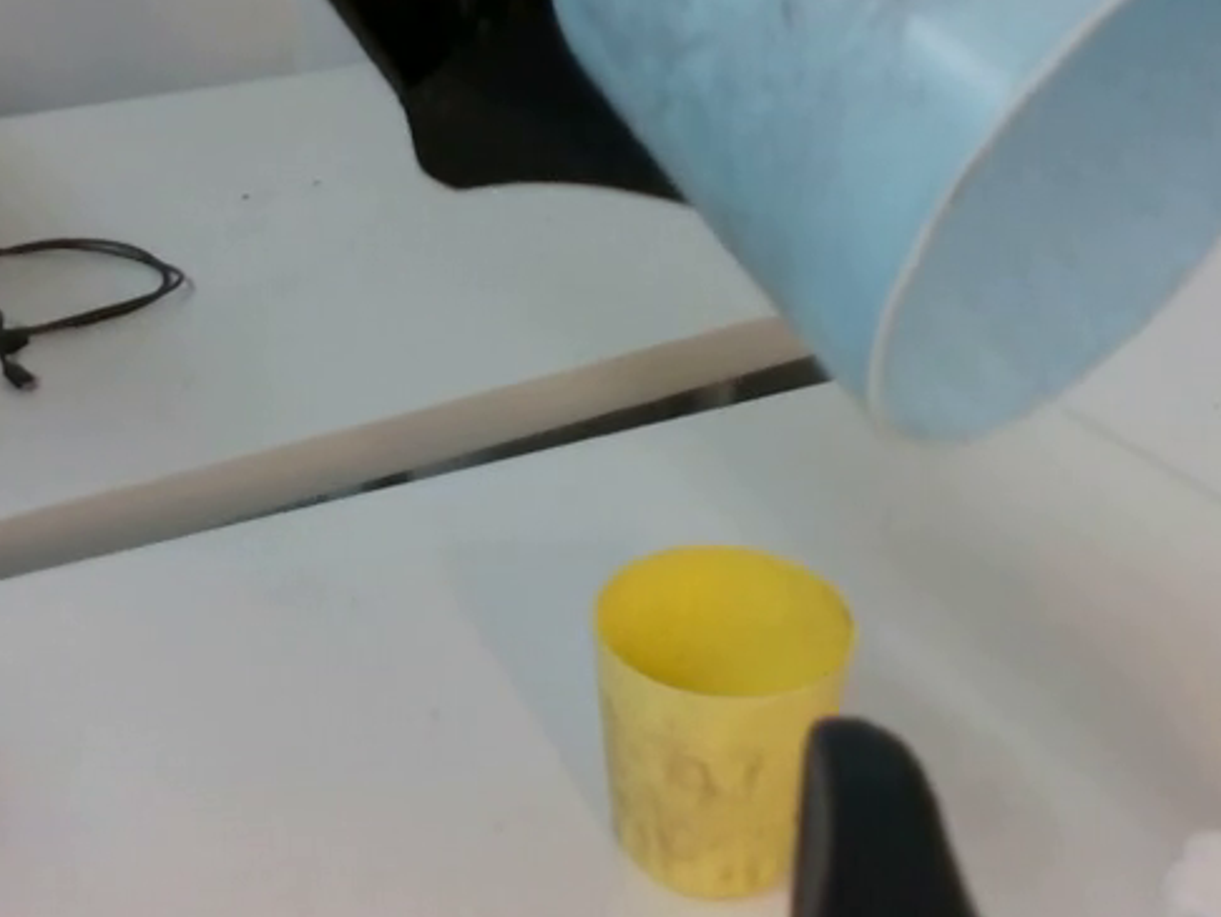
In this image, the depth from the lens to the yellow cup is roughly 0.490 m.
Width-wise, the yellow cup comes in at 0.061 m.
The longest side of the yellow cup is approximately 0.105 m.
